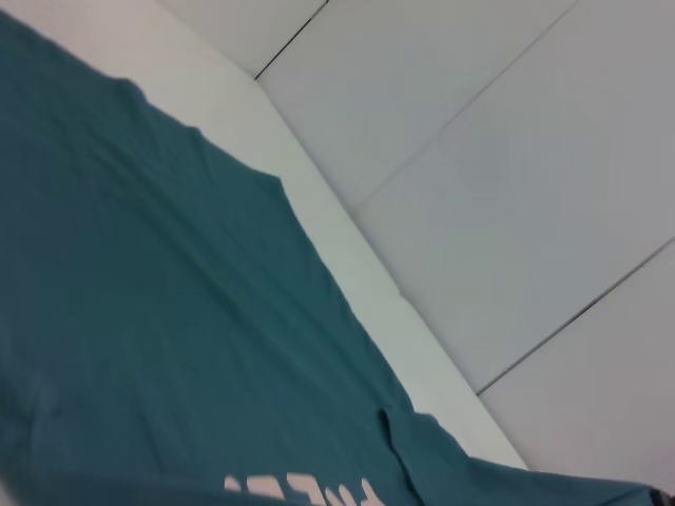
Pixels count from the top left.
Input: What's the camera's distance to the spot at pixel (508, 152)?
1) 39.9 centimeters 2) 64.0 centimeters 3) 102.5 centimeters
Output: 3)
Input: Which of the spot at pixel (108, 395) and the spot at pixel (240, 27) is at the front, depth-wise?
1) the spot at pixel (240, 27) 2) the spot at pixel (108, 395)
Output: 2)
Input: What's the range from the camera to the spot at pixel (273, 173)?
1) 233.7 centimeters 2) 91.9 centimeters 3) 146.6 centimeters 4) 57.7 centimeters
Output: 2)
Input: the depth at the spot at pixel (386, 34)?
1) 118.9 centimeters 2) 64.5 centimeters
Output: 1)
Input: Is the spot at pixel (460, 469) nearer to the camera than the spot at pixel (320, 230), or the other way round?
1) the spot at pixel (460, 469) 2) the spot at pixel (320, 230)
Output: 1)
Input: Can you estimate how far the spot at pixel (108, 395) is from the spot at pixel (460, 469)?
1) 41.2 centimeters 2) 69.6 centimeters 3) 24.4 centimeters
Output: 1)
